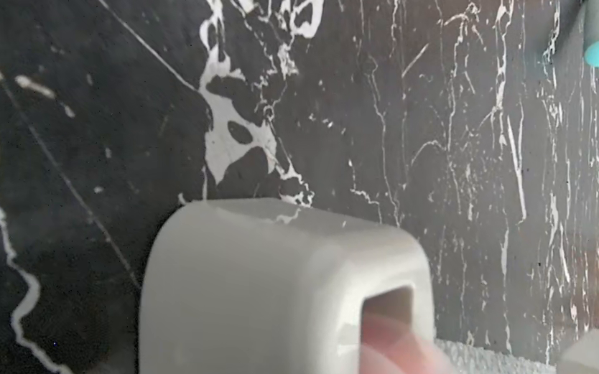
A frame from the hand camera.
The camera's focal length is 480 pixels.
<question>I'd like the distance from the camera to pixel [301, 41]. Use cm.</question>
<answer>Approximately 15.1cm.</answer>
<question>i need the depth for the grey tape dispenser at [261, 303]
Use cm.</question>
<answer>Approximately 9.1cm.</answer>
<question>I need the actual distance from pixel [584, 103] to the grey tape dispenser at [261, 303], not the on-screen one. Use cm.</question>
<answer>Approximately 48.3cm.</answer>
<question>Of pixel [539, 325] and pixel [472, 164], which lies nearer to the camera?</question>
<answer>Pixel [472, 164].</answer>
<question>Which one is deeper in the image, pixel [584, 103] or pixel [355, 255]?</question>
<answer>Pixel [584, 103].</answer>
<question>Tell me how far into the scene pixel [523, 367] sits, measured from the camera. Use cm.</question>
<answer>Approximately 35.5cm.</answer>
